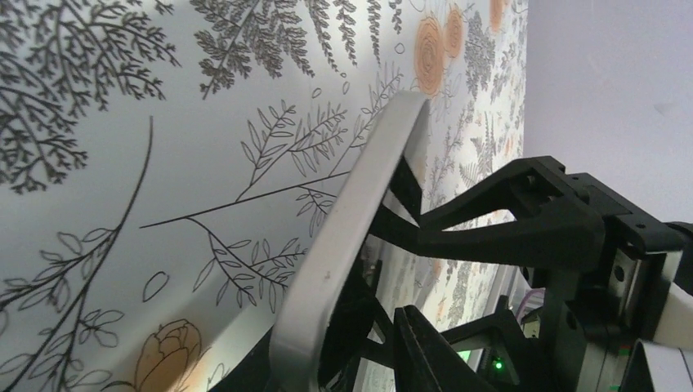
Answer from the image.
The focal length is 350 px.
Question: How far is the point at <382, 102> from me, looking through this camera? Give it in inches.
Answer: about 5.9 inches

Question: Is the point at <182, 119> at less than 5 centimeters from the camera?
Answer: nope

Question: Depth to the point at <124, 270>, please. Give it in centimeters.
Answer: about 7.1 centimeters

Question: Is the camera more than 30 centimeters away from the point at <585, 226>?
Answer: nope

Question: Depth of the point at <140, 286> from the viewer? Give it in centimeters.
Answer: about 7.4 centimeters

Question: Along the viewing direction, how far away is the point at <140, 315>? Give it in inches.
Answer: about 2.9 inches

